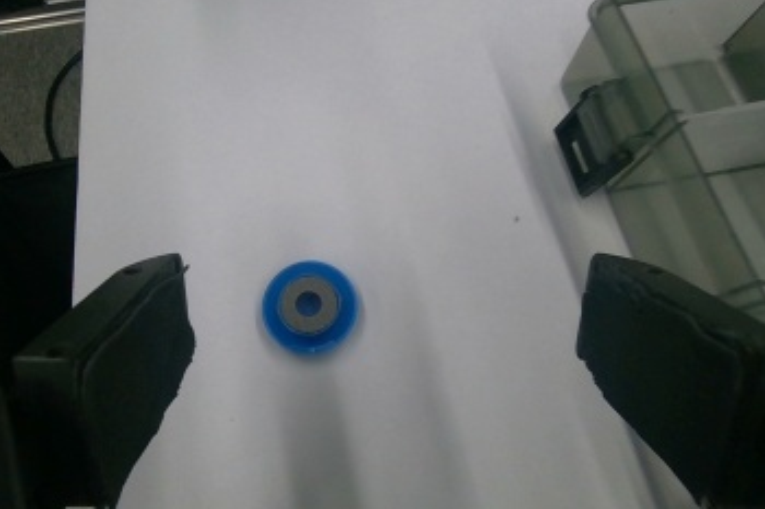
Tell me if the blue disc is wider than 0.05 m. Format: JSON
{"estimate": false}
